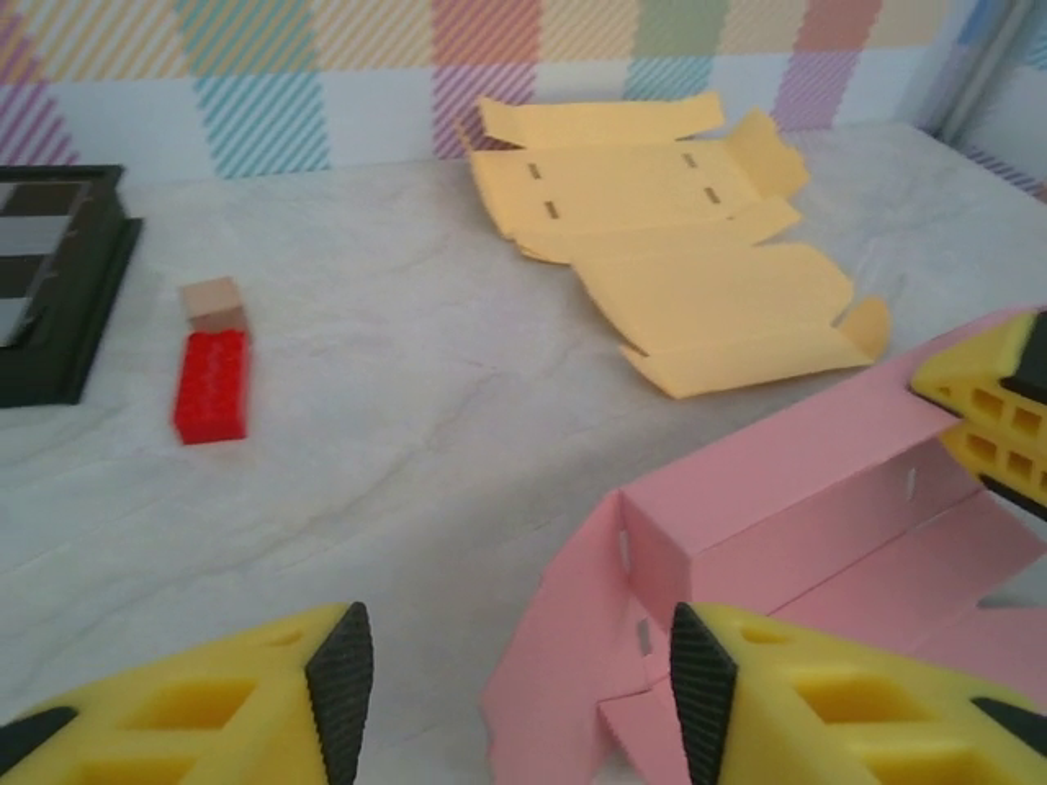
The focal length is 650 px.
In the wrist camera image, does the wooden block at 213,303 need to be moved right or left to be at the pink paper box at 830,519? right
With fingers that open to 1 cm, is the wooden block at 213,303 narrow enough for the gripper to close around it? Write 1 for yes and 0 for no. 0
Where is the wooden block at 213,303 vertically in the frame compared to the pink paper box at 830,519, up or down? up
